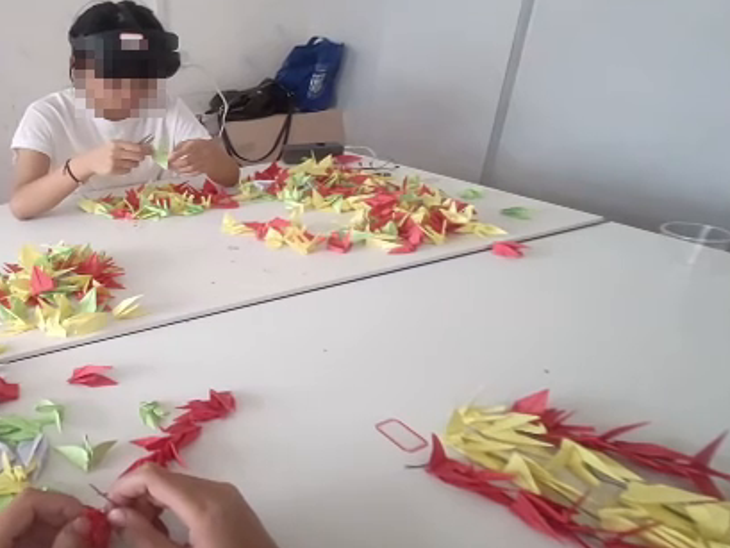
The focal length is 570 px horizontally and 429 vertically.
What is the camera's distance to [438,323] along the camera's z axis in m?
0.765

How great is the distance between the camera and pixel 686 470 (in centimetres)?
57.7

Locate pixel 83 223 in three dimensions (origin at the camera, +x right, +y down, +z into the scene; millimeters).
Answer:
(-482, -107, 919)

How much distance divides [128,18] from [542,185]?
4.662ft

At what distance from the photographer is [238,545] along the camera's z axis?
14.02 inches

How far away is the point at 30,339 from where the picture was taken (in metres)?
0.575

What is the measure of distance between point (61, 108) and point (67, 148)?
4.26 inches

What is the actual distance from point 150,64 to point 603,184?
1346 millimetres

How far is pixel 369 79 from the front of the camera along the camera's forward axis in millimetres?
2179

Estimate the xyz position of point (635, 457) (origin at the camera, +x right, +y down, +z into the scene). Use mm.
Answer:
(181, 176, 580)

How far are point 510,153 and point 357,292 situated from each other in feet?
4.319

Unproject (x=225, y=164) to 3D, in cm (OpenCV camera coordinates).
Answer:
(-27.1, -29.5, 113.8)

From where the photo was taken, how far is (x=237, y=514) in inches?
14.28

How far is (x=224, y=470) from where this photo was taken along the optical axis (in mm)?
496

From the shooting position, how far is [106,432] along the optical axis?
490mm

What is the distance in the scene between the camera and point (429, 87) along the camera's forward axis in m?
1.985
